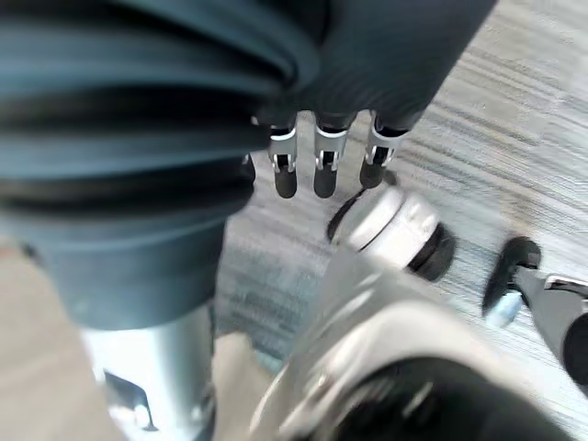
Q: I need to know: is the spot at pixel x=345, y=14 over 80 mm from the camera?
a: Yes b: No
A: b
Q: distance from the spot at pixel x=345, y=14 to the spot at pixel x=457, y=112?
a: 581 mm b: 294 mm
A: a
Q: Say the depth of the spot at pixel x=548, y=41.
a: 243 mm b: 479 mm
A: b
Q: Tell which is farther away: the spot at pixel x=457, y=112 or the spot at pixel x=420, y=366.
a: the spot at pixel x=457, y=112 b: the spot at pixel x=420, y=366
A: a
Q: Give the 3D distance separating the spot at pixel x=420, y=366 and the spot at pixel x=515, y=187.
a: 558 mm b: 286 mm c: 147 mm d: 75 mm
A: a
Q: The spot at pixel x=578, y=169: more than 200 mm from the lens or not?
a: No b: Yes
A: b
